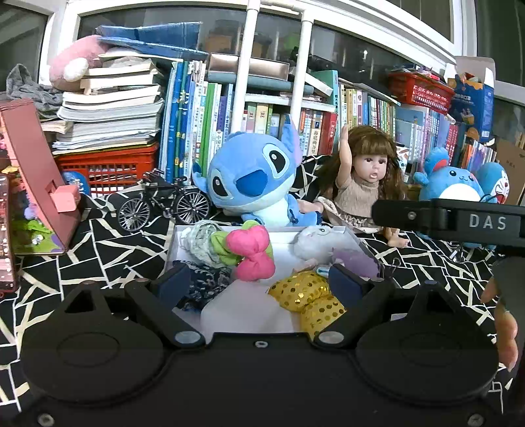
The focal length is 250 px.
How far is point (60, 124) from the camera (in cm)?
29.2
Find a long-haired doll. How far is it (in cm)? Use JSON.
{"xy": [365, 172], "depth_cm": 43.9}
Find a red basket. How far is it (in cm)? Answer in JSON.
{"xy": [416, 89], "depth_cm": 54.9}
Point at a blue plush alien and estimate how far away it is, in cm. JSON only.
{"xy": [250, 178], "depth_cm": 35.4}
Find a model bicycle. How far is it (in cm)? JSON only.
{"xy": [183, 203], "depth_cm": 43.4}
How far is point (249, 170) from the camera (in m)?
0.351
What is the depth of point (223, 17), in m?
0.546
